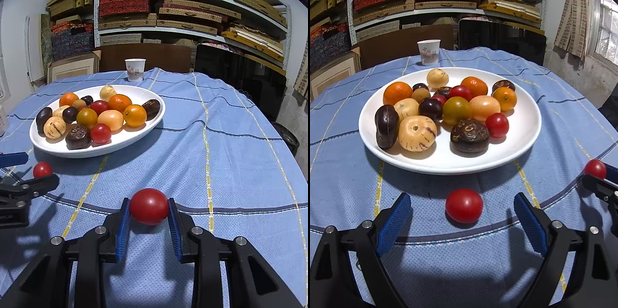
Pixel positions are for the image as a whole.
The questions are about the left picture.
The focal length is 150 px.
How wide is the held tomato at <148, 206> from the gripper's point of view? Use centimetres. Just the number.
3.0
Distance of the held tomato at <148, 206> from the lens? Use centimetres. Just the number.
10.7
